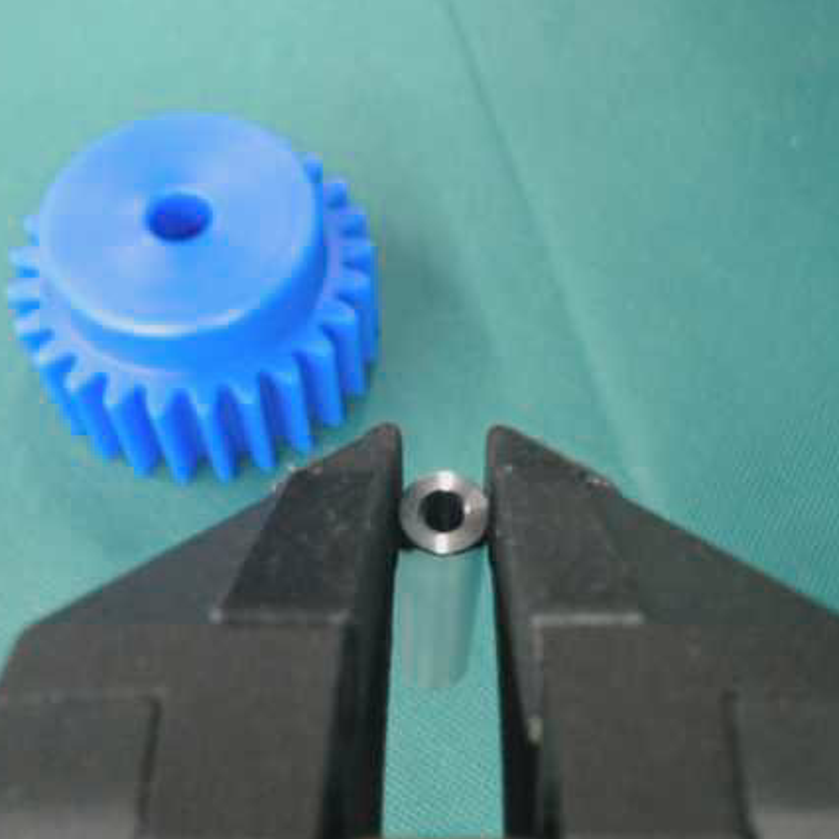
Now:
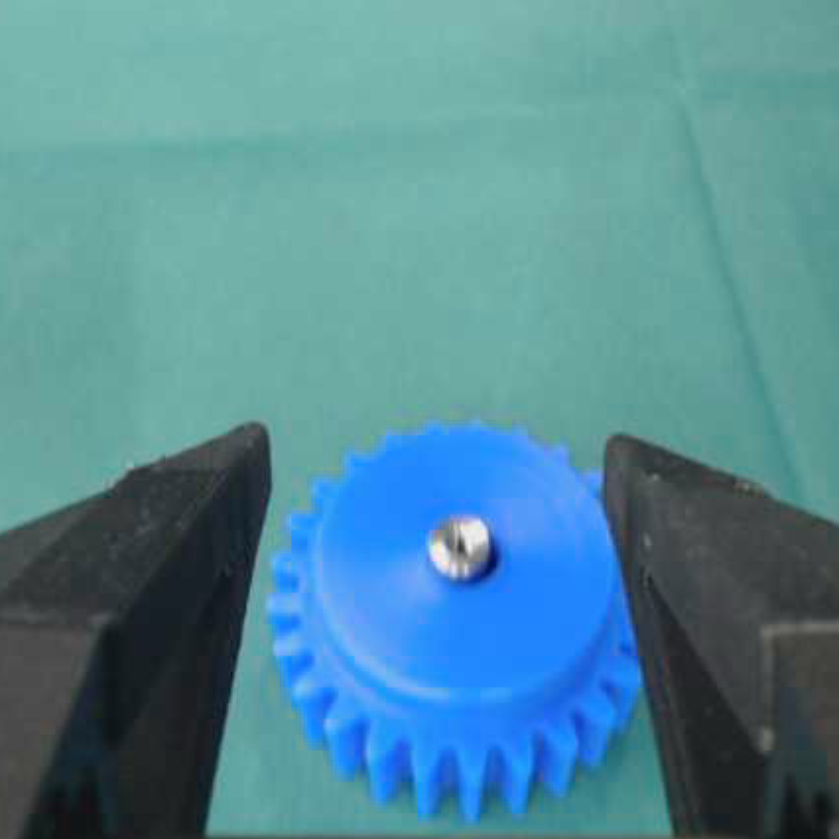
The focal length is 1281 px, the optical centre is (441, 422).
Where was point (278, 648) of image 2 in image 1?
[19, 328]
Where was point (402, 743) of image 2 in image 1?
[137, 393]
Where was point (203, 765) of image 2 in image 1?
on the gripper
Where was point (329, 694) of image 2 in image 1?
[69, 359]
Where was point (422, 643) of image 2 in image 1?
[142, 292]
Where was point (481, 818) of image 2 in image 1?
[235, 478]
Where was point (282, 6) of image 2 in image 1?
out of view
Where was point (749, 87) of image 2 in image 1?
out of view
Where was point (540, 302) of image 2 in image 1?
[279, 53]
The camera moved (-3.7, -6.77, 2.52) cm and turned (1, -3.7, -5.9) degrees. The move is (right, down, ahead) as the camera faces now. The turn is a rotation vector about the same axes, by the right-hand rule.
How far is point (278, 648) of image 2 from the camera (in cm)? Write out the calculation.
Same point in image 1: (19, 328)
Lens distortion: small
With the camera's turn undone = (19, 328) rotated by (-1, 3.7, 5.9) degrees = (120, 314)
Disparity in y = 314 - 648 = -334 px
Pixels from centre = 314 - 422 = -108 px
Depth = (focal length × move down - pixels from centre × move ahead) / disparity = (1281 × (-6.77) - (-108) × 2.52) / (-334) = (-8672.37 - (-272.16)) / (-334) = -8400.21 / (-334) = 25.2 cm
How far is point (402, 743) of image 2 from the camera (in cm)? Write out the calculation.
Same point in image 1: (137, 393)
Lens distortion: small
With the camera's turn undone = (137, 393) rotated by (-1, 3.7, 5.9) degrees = (227, 389)
Disparity in y = 389 - 743 = -354 px
Pixels from centre = 389 - 422 = -33 px
Depth = (focal length × move down - pixels from centre × move ahead) / disparity = (1281 × (-6.77) - (-33) × 2.52) / (-354) = (-8672.37 - (-83.16)) / (-354) = -8589.21 / (-354) = 24.3 cm
